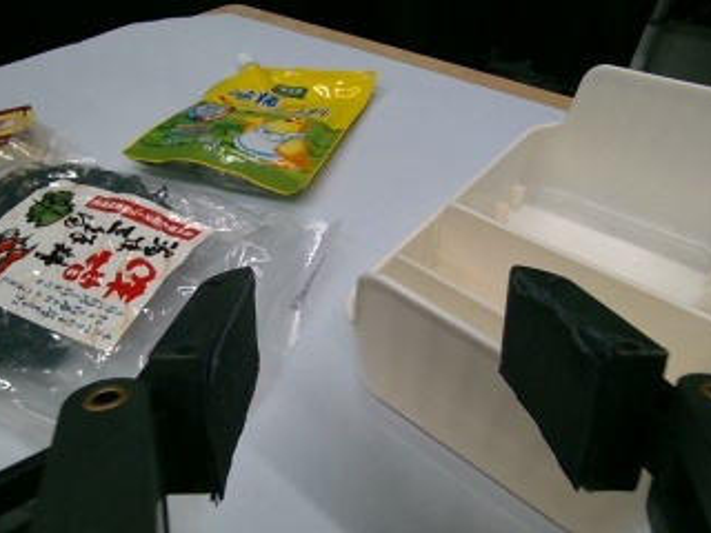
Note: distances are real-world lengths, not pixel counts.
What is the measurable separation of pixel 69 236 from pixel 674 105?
1.175 feet

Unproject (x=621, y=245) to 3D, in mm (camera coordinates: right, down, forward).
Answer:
(171, -14, 315)

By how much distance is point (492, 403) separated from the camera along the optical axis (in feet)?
0.55

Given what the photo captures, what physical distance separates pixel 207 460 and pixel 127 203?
10.68 inches

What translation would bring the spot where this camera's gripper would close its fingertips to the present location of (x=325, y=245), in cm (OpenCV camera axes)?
(-2.5, -2.0, 20.3)

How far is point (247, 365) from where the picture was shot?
8.5cm

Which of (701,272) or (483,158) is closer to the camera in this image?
(701,272)

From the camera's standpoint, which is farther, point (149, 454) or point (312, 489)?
point (312, 489)

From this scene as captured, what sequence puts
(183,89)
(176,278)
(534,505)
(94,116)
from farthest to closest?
(183,89) → (94,116) → (176,278) → (534,505)

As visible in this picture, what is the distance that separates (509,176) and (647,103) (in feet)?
0.28

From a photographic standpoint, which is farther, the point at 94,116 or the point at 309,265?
the point at 94,116

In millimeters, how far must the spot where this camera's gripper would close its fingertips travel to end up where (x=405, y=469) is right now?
131

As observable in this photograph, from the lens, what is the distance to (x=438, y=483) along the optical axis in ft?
0.69

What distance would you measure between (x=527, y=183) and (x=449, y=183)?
5.7 centimetres

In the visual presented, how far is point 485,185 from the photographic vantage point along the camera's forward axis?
0.29m

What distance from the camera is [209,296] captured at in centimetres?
8.5

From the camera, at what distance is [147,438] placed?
0.06 meters

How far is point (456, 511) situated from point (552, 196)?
0.23m

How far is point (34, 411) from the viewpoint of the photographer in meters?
0.23

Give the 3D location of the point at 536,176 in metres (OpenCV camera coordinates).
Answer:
(0.125, -0.062, 0.339)

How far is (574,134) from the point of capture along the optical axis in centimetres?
32.2

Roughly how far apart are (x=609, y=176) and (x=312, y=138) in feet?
0.70

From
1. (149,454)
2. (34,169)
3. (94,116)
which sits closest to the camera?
(149,454)

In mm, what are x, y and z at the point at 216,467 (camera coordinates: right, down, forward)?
(-20, 30, 70)

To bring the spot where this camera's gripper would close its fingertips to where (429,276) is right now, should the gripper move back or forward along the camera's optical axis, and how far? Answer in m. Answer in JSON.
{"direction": "forward", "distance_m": 0.129}

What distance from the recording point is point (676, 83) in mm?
274

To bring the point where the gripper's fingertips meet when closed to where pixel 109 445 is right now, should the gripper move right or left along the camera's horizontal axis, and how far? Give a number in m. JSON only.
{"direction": "left", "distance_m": 0.034}
